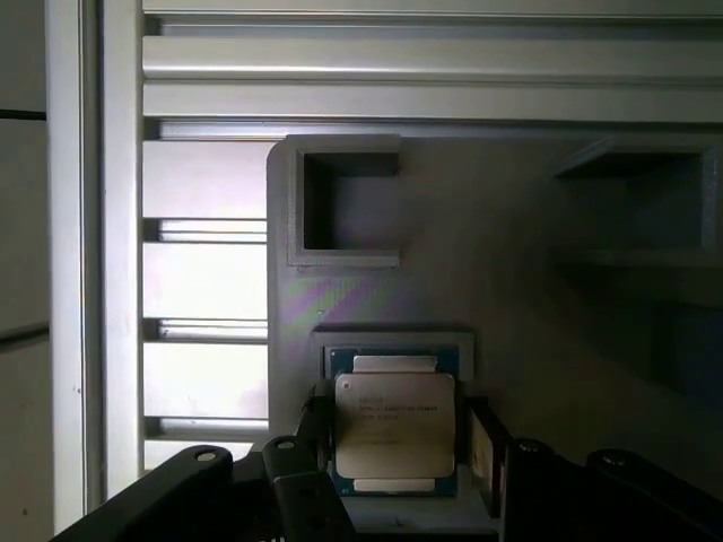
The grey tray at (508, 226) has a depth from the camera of 17 centimeters.
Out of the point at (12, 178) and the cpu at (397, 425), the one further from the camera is the point at (12, 178).
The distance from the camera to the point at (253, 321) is 18 centimeters.
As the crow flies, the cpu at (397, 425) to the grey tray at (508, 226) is 8 centimeters.
